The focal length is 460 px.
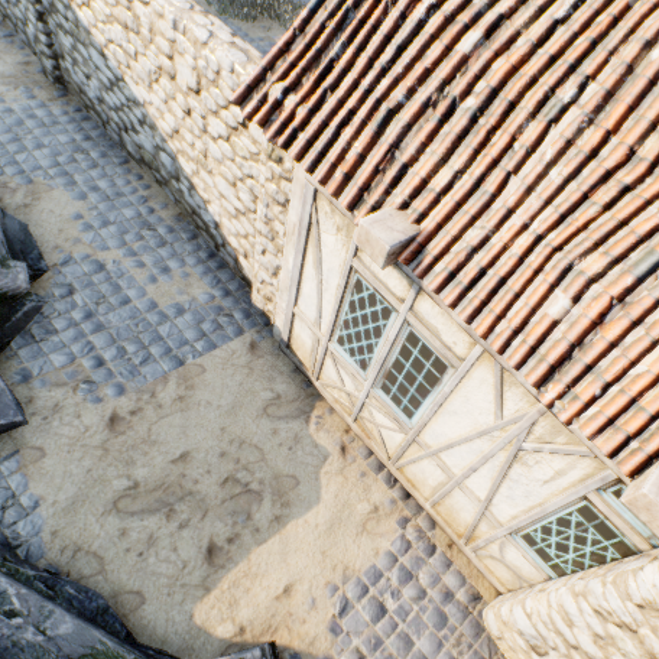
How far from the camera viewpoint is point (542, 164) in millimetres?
3657

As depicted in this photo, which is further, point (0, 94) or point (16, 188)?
point (0, 94)

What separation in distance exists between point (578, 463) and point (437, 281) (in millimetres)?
1921

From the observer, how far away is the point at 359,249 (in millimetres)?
4578

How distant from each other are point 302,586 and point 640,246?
469 cm

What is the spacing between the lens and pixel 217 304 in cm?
719

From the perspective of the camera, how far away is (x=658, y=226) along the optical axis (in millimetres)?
3272

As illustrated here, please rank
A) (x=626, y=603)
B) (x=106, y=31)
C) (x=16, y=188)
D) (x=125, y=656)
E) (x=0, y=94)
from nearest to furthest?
(x=626, y=603)
(x=125, y=656)
(x=106, y=31)
(x=16, y=188)
(x=0, y=94)

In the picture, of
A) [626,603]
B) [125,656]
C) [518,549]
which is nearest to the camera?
[626,603]

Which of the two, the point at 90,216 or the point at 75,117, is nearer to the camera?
the point at 90,216

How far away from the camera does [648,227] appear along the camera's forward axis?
328cm

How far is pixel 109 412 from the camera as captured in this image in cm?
587

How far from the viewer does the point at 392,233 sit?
3.95 meters

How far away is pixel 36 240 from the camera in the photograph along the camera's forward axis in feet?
24.0

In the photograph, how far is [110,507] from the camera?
5.19m

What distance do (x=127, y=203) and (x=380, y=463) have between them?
19.0 feet

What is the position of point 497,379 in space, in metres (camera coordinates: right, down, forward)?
(1.46, 0.44, 3.81)

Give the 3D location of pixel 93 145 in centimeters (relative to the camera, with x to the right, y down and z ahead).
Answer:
(-394, -305, 880)

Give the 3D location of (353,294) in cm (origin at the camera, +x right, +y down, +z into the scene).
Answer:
(28, -35, 496)

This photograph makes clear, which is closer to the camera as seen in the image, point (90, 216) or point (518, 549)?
point (518, 549)

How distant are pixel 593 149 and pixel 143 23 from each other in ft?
18.7

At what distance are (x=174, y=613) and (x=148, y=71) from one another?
22.3 feet

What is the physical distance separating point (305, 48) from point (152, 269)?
3.97m
